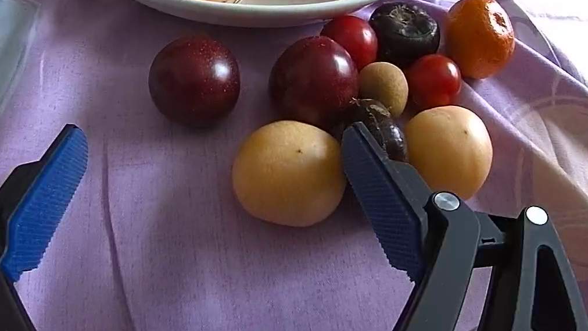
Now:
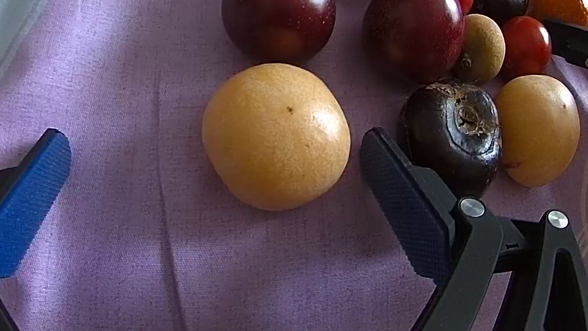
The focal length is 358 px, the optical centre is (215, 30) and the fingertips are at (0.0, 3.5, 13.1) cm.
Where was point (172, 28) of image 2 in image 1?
[115, 101]
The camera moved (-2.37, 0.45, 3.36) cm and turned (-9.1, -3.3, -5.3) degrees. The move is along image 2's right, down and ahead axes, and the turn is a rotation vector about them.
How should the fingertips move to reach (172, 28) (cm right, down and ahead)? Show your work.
Match in image 1: (115, 101)
Lens distortion: too large to triangulate
Estimated depth: about 14.3 cm
Right of the camera = (x - centre x) * depth / focal length = (172 - 215) * 14.3 / 358 = -1.7 cm
Down from the camera = (y - centre y) * depth / focal length = (28 - 30) * 14.3 / 358 = -0.1 cm
Offset = (right, down, depth) - fingertips = (-1.7, -0.1, 14.3) - (0.0, 3.5, 13.1) = (-1.7, -3.6, 1.2) cm
Between the fingers? no
